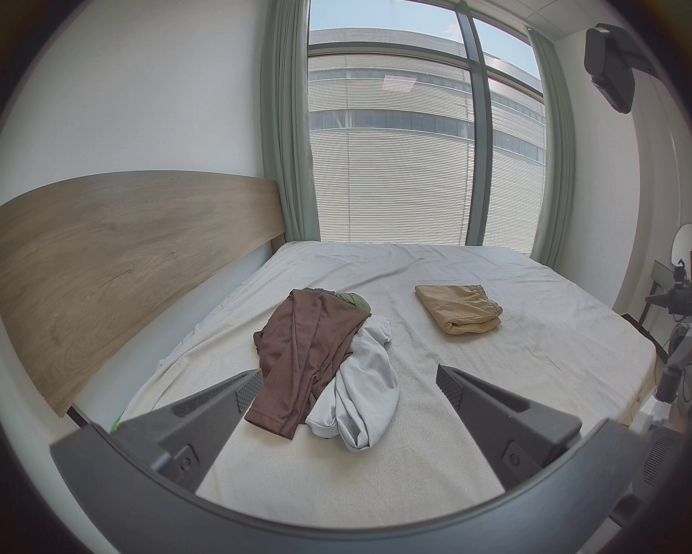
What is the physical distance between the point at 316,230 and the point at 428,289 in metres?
0.99

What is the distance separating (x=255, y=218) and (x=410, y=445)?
3.624 feet

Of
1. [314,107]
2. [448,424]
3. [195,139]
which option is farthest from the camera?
[314,107]

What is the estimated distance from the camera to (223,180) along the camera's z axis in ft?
2.17

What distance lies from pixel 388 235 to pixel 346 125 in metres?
0.93

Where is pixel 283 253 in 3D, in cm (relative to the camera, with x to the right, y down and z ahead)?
(-39.0, -15.4, 112.6)

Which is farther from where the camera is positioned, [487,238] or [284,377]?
[487,238]

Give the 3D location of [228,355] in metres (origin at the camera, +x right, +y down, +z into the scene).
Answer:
(-0.292, 0.191, 0.398)

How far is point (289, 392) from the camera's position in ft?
0.99

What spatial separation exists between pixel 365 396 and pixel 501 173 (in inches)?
74.32

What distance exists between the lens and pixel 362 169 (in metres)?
1.30

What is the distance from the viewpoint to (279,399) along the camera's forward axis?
286mm

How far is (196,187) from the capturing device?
0.52m

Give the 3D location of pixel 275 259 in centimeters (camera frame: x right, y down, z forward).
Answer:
(-39.7, -10.6, 102.2)

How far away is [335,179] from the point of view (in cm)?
133.5

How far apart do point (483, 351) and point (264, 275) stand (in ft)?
2.83

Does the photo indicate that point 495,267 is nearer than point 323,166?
Yes

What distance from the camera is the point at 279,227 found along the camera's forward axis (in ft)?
4.13

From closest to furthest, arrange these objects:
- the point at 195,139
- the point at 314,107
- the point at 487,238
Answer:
1. the point at 195,139
2. the point at 314,107
3. the point at 487,238

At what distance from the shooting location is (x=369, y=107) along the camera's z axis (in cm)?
111.0

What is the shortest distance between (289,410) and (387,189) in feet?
4.85

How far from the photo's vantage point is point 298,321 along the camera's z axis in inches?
17.81

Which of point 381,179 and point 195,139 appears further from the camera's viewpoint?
point 381,179
